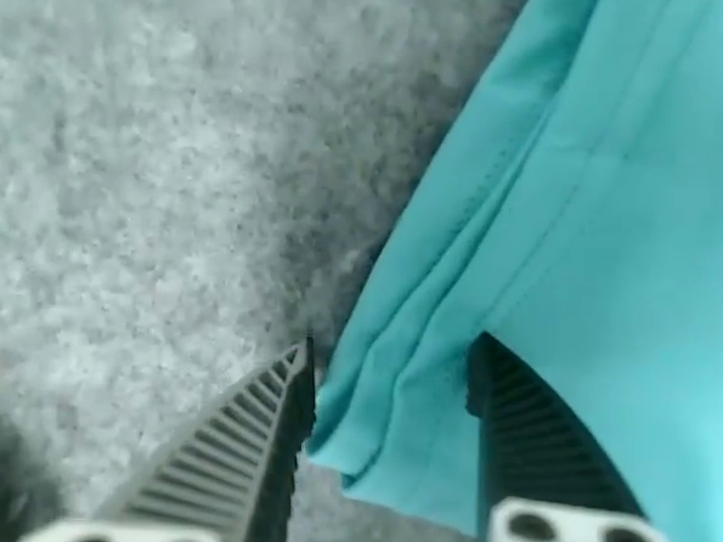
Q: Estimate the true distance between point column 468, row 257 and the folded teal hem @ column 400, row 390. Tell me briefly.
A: About 0.036 meters apart.
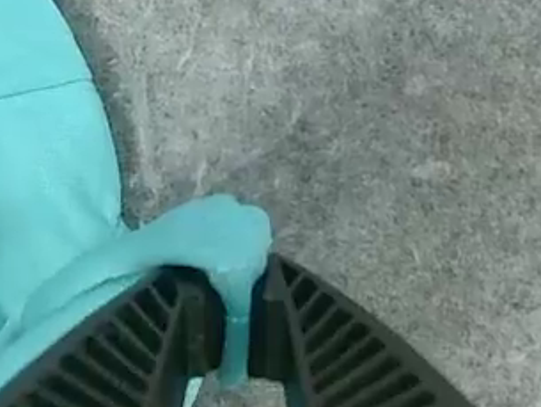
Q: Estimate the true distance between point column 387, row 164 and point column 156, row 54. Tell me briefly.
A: About 0.091 meters apart.
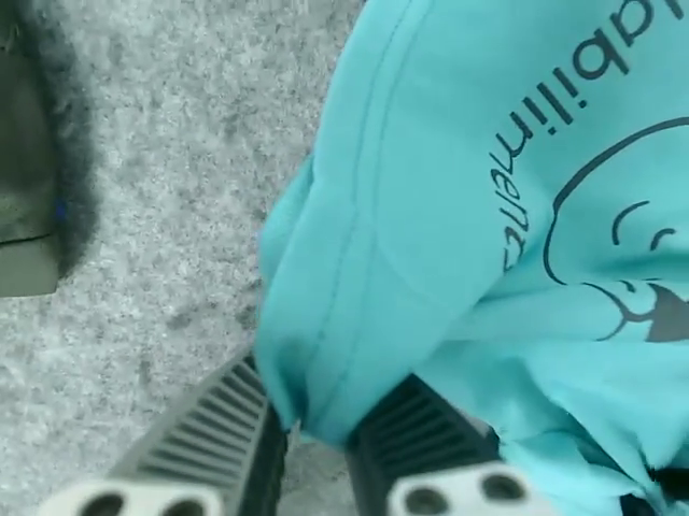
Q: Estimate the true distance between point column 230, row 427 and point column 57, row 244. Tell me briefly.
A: About 0.112 meters apart.
